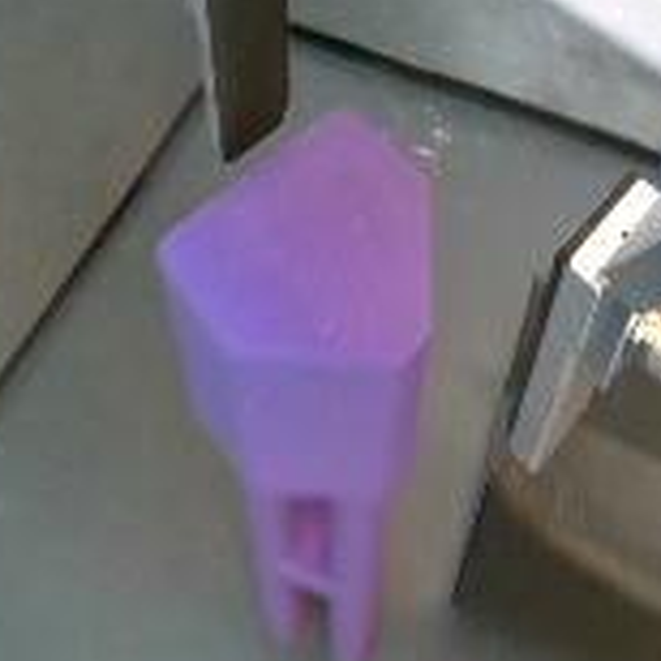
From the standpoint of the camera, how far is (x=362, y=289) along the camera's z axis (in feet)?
0.431

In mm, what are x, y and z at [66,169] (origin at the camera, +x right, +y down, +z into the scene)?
(-128, -58, 331)

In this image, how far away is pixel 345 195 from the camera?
0.472 feet

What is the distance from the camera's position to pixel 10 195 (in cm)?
31.0

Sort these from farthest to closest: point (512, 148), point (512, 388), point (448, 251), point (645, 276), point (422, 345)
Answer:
point (512, 148) → point (448, 251) → point (512, 388) → point (422, 345) → point (645, 276)

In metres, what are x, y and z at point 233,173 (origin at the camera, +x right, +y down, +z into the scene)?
(-0.052, -0.063, 0.370)

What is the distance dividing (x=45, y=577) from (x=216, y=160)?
0.190 meters

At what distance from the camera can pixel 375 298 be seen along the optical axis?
0.428 feet

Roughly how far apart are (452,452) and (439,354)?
0.040 meters

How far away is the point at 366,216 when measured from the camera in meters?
0.141

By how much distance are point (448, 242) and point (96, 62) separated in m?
0.192

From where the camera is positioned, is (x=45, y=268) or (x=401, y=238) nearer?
(x=401, y=238)

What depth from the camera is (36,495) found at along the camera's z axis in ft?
0.909

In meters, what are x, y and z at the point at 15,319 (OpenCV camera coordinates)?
(-0.143, -0.003, 0.305)

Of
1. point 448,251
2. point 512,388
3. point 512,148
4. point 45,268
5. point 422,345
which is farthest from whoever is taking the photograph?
point 512,148

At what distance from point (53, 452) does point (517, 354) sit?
203mm

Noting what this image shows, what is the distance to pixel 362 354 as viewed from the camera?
0.124m

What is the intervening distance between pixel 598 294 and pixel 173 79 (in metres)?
0.320

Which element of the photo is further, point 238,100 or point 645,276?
point 238,100

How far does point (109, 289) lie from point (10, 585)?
0.117 m

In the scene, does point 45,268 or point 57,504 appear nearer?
point 57,504

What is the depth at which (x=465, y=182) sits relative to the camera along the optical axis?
36.8 cm

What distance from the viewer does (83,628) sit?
0.251 meters
